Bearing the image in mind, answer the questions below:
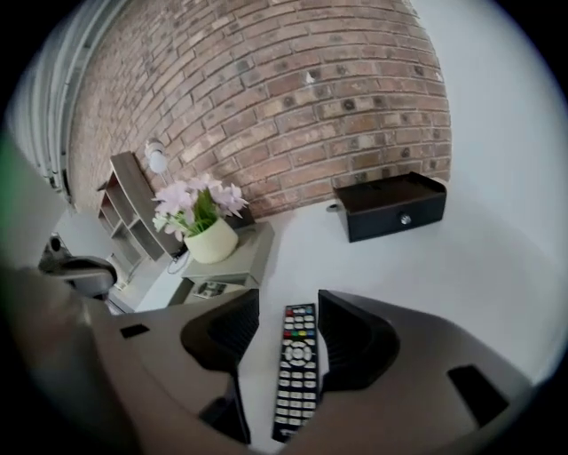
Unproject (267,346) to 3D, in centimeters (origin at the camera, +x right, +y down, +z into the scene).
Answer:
(-3.1, 18.2, 16.3)

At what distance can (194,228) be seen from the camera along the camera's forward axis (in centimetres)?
27.1

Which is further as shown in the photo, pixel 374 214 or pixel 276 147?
pixel 276 147

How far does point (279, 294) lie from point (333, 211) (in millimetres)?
295

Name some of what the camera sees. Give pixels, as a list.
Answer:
- black remote (296,366)

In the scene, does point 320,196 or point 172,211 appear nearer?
point 172,211

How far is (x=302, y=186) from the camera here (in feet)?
1.526

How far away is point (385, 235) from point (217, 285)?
14.99 inches

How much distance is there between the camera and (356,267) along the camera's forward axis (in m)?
0.226

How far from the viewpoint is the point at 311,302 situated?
20.2 centimetres

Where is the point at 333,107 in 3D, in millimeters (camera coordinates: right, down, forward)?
(136, -356, 312)

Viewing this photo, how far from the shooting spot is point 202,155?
1.400 ft

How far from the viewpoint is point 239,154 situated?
419 mm

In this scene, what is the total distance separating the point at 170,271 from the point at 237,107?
0.664 m

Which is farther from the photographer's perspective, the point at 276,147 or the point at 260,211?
the point at 260,211

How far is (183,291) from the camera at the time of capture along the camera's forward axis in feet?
0.939

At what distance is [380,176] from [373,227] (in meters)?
0.287

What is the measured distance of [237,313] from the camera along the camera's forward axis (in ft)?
0.223
